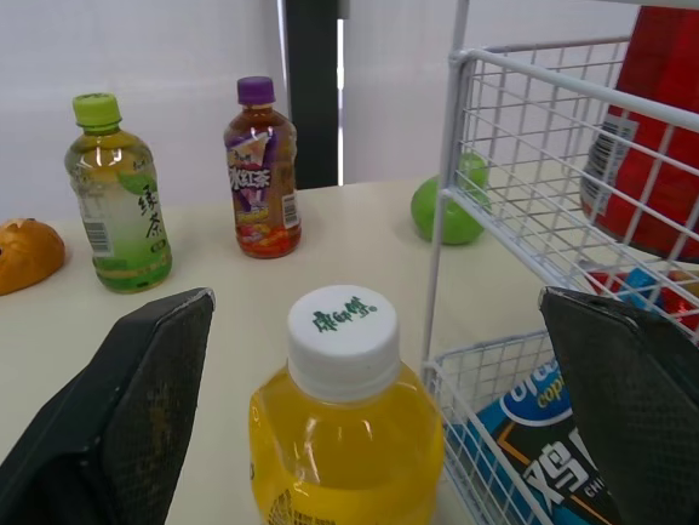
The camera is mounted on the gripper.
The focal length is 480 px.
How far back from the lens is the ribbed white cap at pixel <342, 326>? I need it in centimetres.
Roughly 12.2 centimetres from the viewpoint.
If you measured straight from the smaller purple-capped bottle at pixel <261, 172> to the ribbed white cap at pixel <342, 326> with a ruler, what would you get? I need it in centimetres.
30.5 centimetres or so.
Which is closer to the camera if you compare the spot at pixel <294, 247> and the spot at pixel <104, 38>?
The spot at pixel <294, 247> sits closer.
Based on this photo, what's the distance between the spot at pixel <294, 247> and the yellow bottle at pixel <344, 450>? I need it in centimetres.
34.4 centimetres or so.
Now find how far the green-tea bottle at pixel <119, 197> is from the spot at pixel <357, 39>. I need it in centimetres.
My estimate is 42.1 centimetres.
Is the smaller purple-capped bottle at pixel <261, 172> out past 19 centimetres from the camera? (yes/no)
Yes
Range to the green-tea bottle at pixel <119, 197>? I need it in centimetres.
I'd say 35.9 centimetres.
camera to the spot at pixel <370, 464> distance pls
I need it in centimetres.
12.5 centimetres from the camera.
